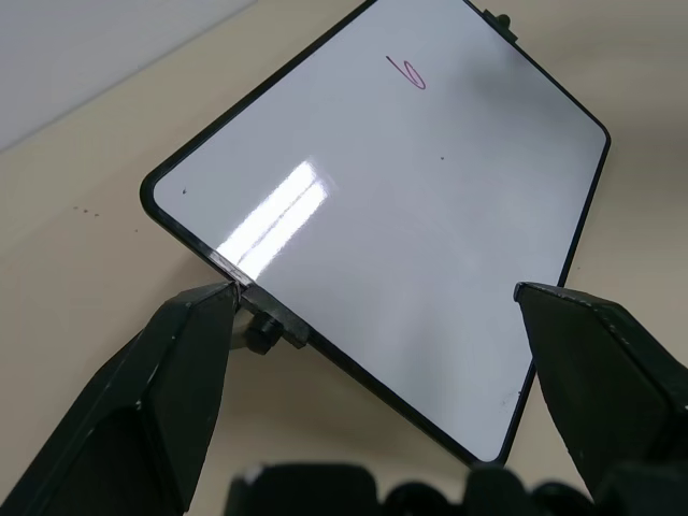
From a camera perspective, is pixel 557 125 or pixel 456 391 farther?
pixel 557 125

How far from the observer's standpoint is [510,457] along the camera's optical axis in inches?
7.90

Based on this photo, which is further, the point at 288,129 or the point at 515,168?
the point at 515,168

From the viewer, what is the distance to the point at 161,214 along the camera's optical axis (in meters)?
0.16

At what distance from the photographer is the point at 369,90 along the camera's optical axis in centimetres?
23.2

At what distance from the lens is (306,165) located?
19.9 cm

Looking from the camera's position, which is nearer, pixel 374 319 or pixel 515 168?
pixel 374 319

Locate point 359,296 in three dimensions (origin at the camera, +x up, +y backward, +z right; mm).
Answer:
(-16, -188, 7)

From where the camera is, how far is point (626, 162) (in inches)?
12.28

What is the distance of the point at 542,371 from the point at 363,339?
0.10m

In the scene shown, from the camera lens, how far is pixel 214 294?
88 mm

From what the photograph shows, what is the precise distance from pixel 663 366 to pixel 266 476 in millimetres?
60

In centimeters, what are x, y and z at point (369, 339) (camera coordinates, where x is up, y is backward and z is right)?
(-3.4, -18.3, 1.1)

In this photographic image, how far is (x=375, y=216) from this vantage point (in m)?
0.21

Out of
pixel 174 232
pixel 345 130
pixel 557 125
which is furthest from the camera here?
pixel 557 125

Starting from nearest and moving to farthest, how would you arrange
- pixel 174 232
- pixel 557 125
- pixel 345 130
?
1. pixel 174 232
2. pixel 345 130
3. pixel 557 125

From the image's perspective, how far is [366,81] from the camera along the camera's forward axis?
0.23 meters

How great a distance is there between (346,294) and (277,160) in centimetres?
6.8

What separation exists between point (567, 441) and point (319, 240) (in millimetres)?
129

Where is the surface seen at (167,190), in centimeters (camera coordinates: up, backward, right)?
(2.8, -16.8, -7.0)

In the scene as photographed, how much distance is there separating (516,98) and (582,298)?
251 mm

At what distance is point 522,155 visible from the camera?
0.884 feet
